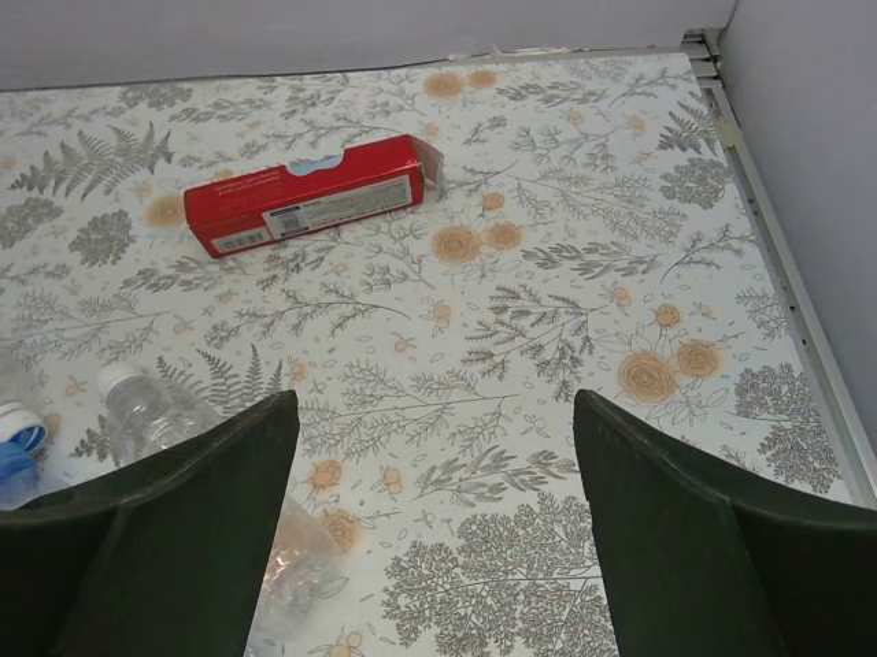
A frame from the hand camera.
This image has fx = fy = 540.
Q: What distance separates the small bottle seen at (22,427) from the camera in centimetres?
A: It's about 35.2 cm away.
Q: Report the distance the white cap seen at (117,372) lies ahead of the fingertips along the gripper's heading. Give it in centimetres.
A: 13.3 cm in the pointing direction.
Q: side-to-side offset of the white cap seen at (117,372) from fingertips
Give it in centimetres.
A: Looks like 22.0 cm to the left.
Q: Compared with the jaws, is the small bottle seen at (22,427) on the left or the right?
A: Looks like left.
